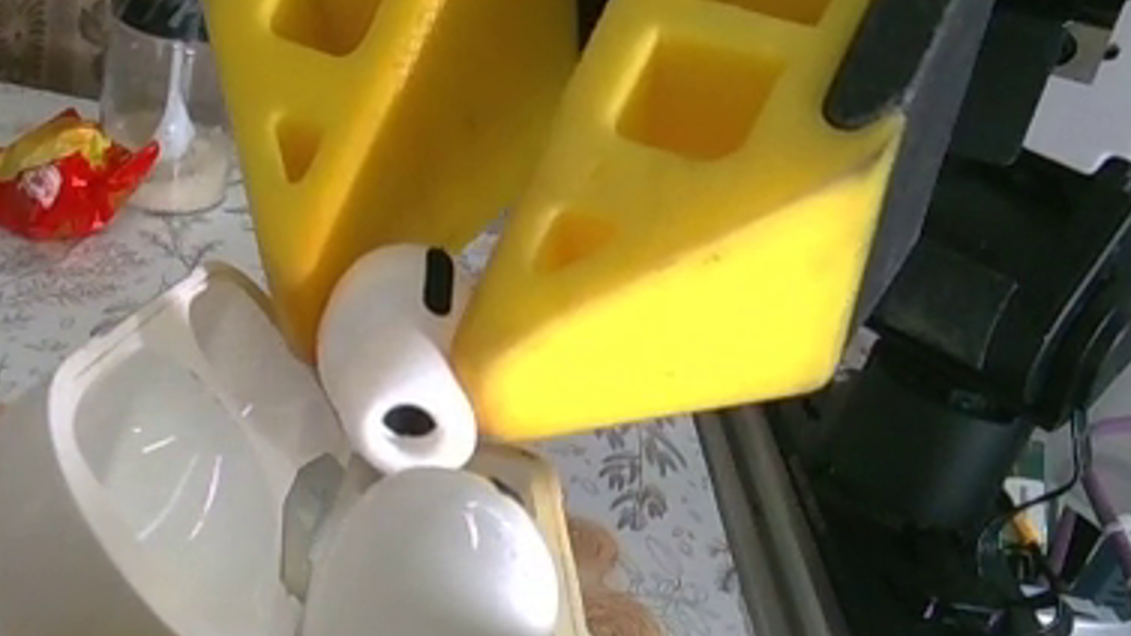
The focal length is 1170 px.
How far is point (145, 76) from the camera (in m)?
0.522
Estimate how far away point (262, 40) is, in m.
0.107
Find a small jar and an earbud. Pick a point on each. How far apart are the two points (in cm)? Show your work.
Small jar: at (157, 67), depth ≈ 51.8 cm
Earbud: at (433, 610), depth ≈ 6.6 cm
Difference across the image ≈ 17.8 cm
Depth difference = 51.8 − 6.6 = 45.2 cm
Total distance = √(difference across the image² + depth difference²) = √(17.8² + 45.2²) = 48.6 cm
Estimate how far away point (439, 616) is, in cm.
6.6
